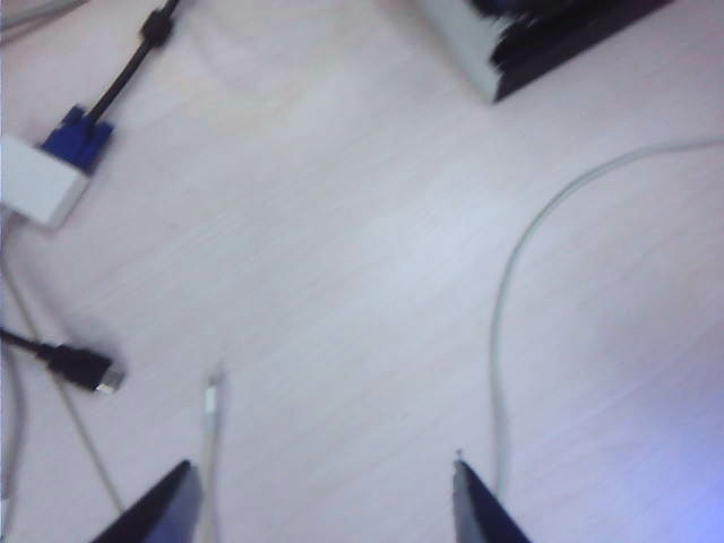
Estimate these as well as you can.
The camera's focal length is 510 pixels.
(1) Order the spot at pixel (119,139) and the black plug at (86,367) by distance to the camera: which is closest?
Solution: black plug at (86,367)
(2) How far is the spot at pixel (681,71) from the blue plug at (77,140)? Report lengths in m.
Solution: 0.402
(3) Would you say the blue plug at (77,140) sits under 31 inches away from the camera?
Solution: Yes.
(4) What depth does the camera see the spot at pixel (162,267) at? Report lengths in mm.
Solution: 322
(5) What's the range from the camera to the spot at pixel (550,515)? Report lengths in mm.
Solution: 290
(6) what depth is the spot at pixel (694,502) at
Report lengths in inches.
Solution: 11.5
